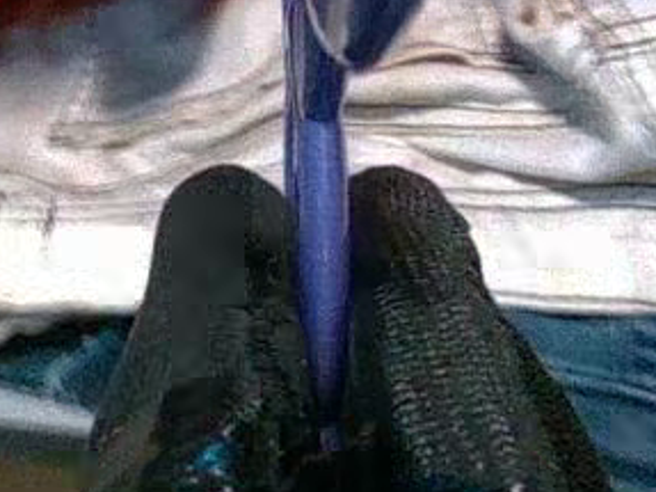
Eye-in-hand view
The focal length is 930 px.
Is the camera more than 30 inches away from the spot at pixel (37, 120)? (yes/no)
No

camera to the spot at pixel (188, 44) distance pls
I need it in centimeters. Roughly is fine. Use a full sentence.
The depth of the spot at pixel (188, 44) is 30 centimeters.

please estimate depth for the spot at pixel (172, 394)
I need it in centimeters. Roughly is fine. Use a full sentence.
The z-distance from the camera to the spot at pixel (172, 394) is 6 centimeters.

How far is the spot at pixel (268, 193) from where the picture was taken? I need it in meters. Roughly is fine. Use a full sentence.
The depth of the spot at pixel (268, 193) is 0.08 meters.

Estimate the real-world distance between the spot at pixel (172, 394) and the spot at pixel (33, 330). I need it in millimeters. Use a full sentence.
Measured point to point, the spot at pixel (172, 394) and the spot at pixel (33, 330) are 189 millimeters apart.

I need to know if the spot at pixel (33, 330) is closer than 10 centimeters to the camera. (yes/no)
No

